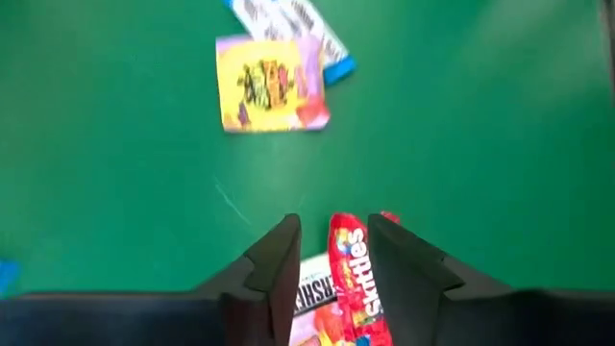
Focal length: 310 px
Please determine how far apart the red candy packet located at (355, 279) and the point at (305, 246) are. In inches, please. 1.6 inches
Give me the range from the camera to the point at (26, 217). In inches, please. 7.5 inches
What distance separates the red candy packet located at (355, 279) from the camera? In inches, please. 8.3 inches
which is nearer, the point at (305, 246) or the point at (426, 311) The point at (426, 311)
